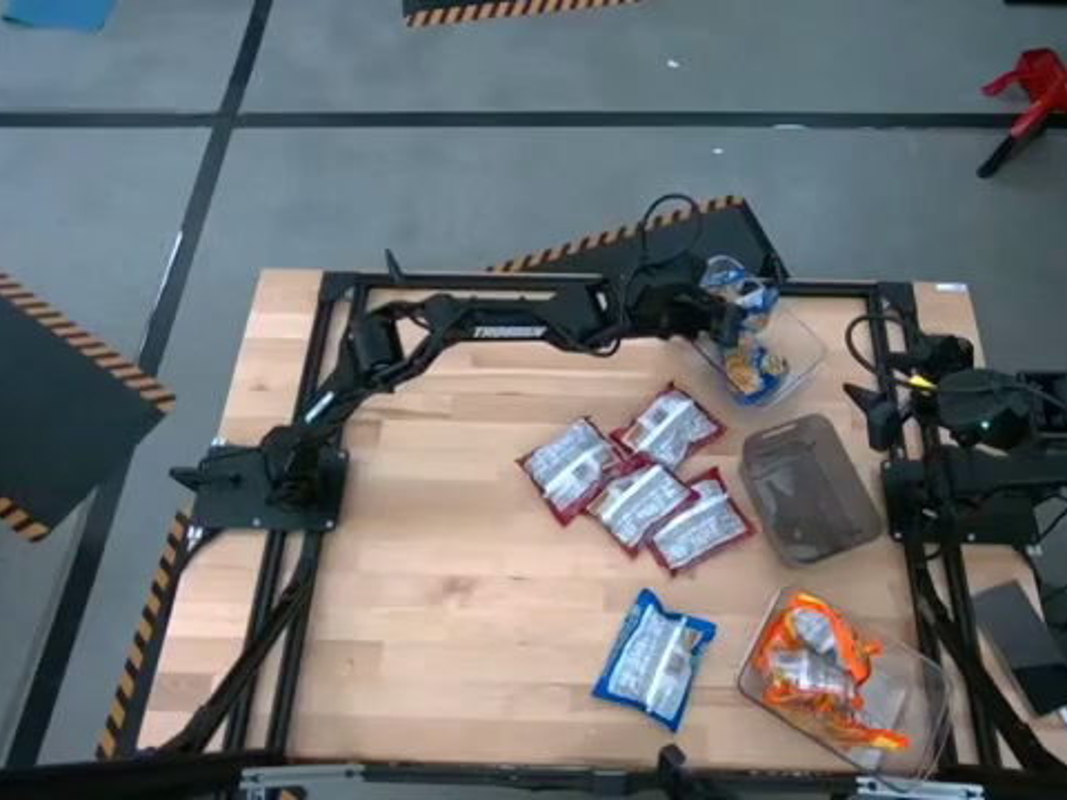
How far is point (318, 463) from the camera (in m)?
0.922
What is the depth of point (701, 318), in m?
0.937
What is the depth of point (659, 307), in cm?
86.5
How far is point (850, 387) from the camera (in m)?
0.881
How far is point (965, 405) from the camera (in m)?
0.704
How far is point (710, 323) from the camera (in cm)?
91.0
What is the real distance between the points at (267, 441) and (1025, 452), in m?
0.914
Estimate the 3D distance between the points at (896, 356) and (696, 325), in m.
0.256
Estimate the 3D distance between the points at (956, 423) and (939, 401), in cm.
3.1
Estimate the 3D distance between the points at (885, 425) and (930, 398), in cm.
6.0
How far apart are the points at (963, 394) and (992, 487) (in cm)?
25.5
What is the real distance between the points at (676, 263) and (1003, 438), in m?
0.406
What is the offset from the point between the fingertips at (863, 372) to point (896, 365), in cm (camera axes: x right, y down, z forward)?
4.2, -0.9, -0.1
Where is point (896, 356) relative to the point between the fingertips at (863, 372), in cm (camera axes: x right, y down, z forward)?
3.9, -1.9, -1.0
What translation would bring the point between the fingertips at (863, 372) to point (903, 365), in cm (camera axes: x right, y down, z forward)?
4.8, -0.8, -0.9
